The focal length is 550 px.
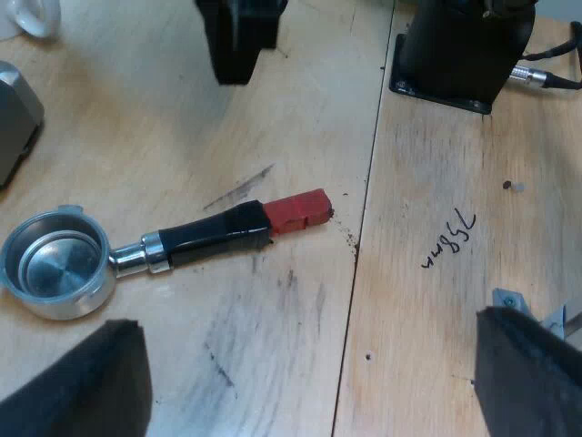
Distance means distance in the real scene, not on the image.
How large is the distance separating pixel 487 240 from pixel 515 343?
337 millimetres

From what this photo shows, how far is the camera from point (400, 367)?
353 mm

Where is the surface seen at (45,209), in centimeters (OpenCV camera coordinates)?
(-17.0, -1.5, 37.5)

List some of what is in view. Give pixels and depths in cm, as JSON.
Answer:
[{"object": "desk", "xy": [436, 164], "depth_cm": 45.6}, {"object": "metal holder", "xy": [164, 244], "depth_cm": 34.9}]

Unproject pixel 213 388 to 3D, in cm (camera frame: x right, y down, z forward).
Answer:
(-5.0, 9.2, 32.8)

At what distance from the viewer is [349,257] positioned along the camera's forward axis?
39.3cm

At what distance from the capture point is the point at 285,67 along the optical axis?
1.611 feet

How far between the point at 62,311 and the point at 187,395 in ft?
0.29

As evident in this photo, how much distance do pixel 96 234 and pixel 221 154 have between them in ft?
0.42

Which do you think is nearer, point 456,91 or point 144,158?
point 144,158

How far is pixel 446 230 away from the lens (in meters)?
0.42

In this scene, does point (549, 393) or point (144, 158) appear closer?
point (549, 393)

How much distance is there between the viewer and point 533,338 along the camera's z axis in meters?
0.10

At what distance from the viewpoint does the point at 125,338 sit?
106 mm

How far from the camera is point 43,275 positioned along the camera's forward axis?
33.0 centimetres

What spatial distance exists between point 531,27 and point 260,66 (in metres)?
0.22

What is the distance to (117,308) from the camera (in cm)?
34.6

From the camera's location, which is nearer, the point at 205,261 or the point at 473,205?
the point at 205,261
